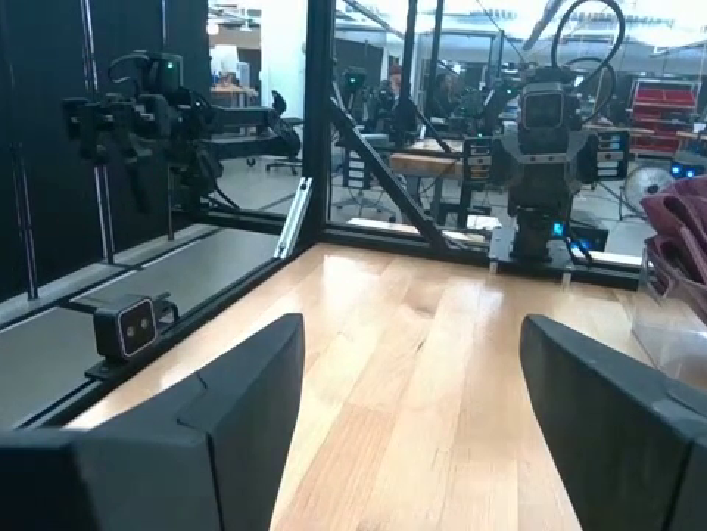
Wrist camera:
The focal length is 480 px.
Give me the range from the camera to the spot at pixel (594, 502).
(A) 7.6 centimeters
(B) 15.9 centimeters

(A)

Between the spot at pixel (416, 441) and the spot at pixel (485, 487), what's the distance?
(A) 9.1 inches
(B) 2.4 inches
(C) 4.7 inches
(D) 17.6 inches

(B)

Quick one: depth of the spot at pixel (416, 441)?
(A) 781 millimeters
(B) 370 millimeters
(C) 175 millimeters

(B)

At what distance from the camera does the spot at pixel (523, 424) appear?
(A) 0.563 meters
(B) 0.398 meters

(B)

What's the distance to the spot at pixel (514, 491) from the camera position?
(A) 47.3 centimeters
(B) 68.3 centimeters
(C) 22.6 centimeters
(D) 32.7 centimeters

(D)

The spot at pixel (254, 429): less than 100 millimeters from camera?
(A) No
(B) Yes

(B)

